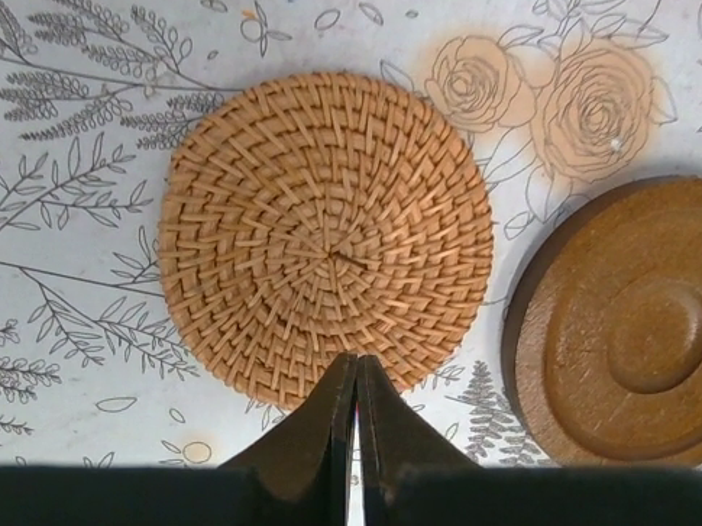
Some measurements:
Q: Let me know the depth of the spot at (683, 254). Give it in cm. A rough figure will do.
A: Roughly 18 cm.
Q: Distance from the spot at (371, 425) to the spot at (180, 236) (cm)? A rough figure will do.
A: About 9 cm apart.
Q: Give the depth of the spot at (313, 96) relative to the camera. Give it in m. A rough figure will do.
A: 0.15 m or so.
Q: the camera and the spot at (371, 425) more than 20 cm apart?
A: no
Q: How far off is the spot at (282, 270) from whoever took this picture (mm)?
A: Close to 161 mm.
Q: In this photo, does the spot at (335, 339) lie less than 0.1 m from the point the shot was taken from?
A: no
